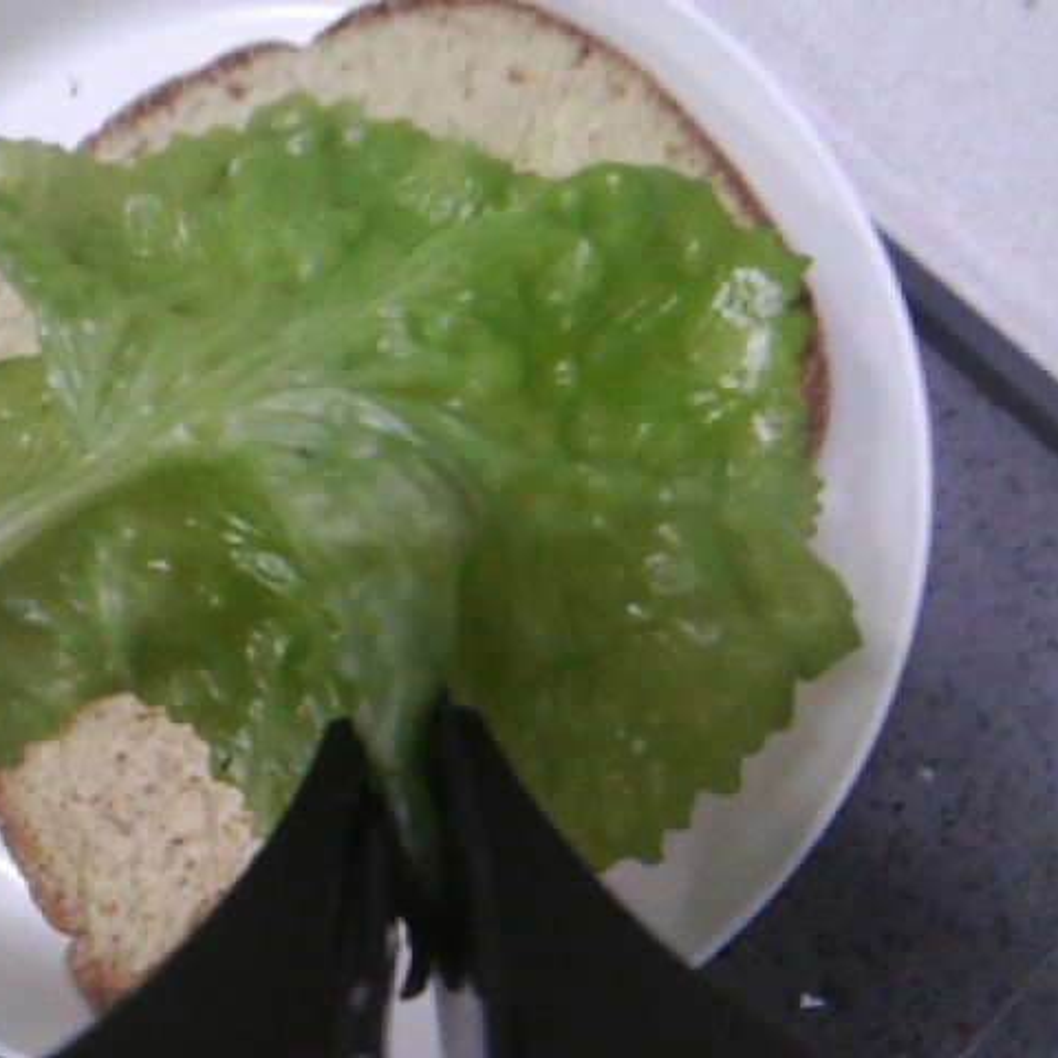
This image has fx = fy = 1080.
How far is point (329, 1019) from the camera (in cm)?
6.5
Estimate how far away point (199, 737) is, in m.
0.13
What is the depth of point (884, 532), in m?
0.15
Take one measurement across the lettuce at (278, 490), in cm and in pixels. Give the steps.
Actual size: about 9.8 cm
Opposite edges: (261, 824), (300, 98)
Size in pixels = sqrt((300 - 261)^2 + (824 - 98)^2) = 727 px
